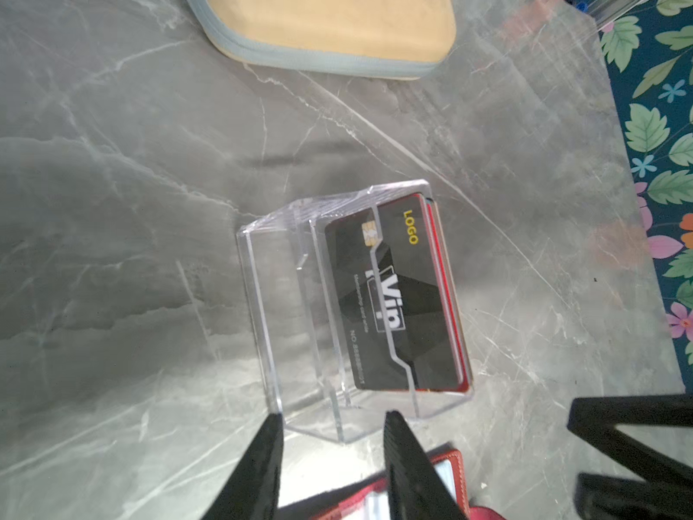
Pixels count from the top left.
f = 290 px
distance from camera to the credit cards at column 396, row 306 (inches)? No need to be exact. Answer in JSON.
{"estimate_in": 6}

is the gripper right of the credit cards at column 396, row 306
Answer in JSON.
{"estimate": false}

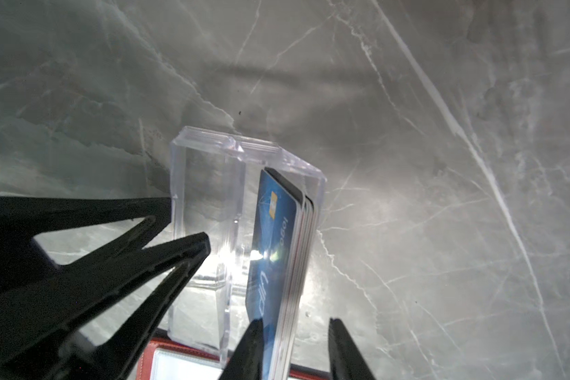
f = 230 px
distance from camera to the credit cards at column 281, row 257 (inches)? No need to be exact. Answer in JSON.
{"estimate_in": 4}

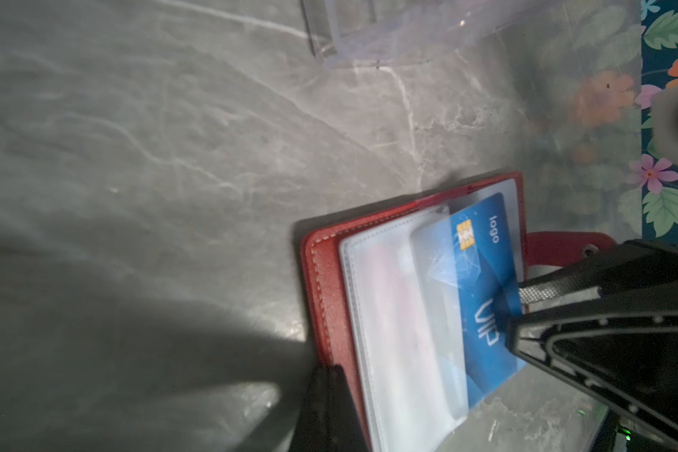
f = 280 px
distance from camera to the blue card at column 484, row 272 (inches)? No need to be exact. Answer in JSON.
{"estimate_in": 5}

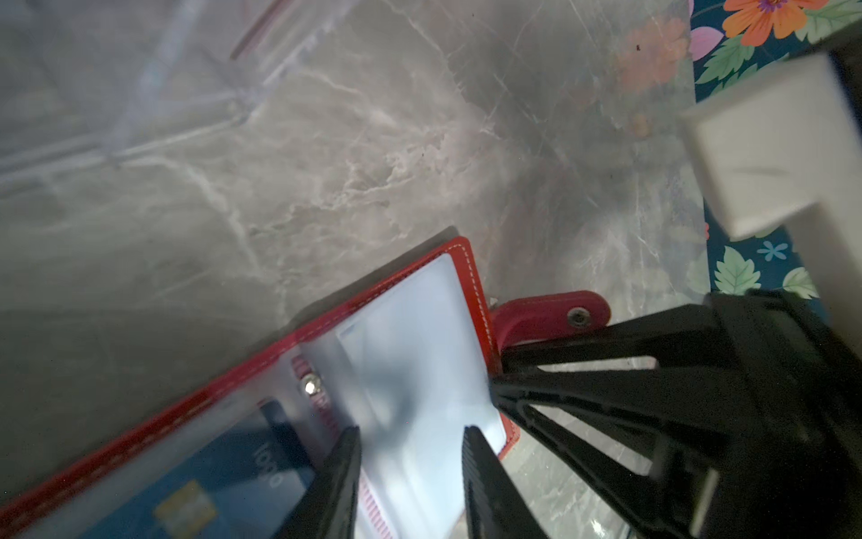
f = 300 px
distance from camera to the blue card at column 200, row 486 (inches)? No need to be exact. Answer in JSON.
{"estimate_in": 3}

